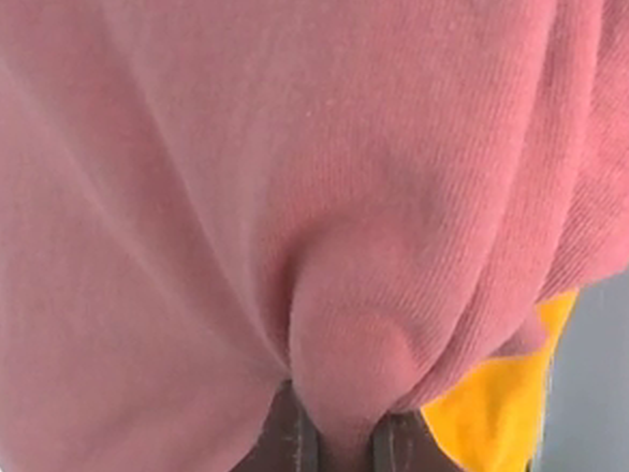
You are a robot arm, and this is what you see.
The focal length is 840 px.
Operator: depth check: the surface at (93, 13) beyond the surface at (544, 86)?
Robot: Yes
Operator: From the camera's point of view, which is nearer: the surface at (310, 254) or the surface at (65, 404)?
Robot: surface at (310, 254)
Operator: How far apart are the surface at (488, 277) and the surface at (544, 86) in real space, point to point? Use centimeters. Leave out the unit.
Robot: 2.9
